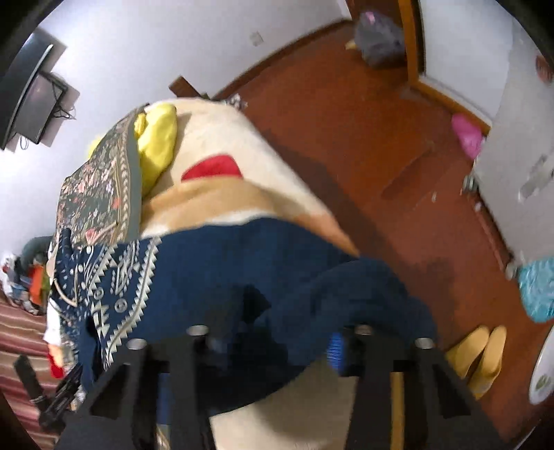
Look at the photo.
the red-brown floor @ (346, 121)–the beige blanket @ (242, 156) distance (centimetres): 76
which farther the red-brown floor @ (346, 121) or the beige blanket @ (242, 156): red-brown floor
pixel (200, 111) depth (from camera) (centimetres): 36
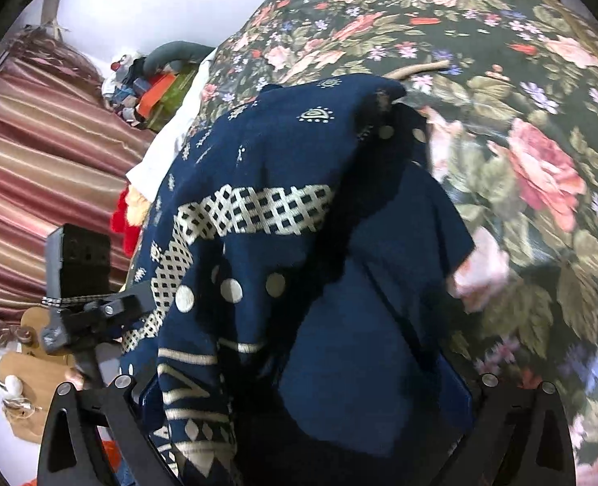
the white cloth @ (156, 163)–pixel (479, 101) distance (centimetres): 66
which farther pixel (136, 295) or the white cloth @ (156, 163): white cloth @ (156, 163)
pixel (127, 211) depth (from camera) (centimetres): 57
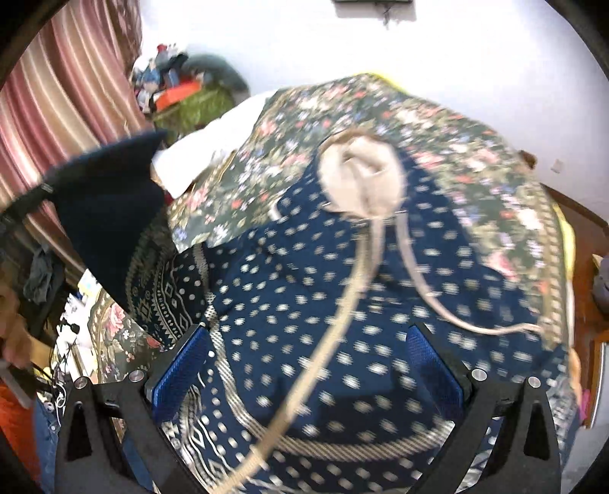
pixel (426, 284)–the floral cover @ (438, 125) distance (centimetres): 42
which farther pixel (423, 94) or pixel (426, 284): pixel (423, 94)
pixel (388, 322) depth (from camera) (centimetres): 22
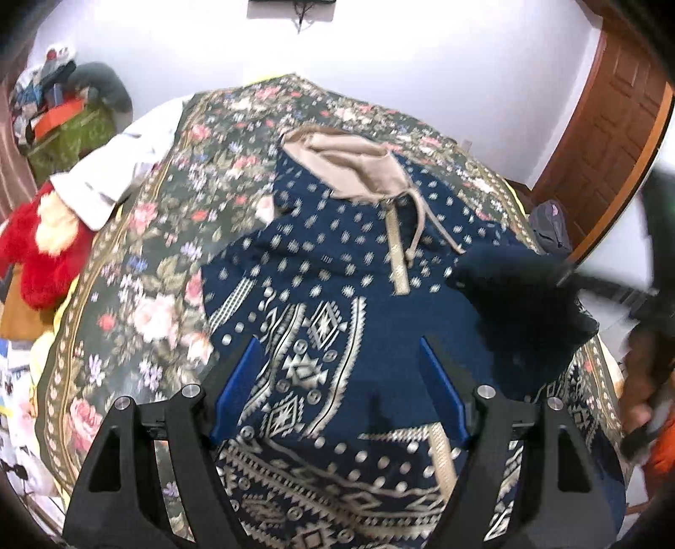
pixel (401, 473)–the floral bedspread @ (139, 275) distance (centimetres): 32
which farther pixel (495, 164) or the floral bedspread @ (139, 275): pixel (495, 164)
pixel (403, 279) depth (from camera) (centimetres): 28
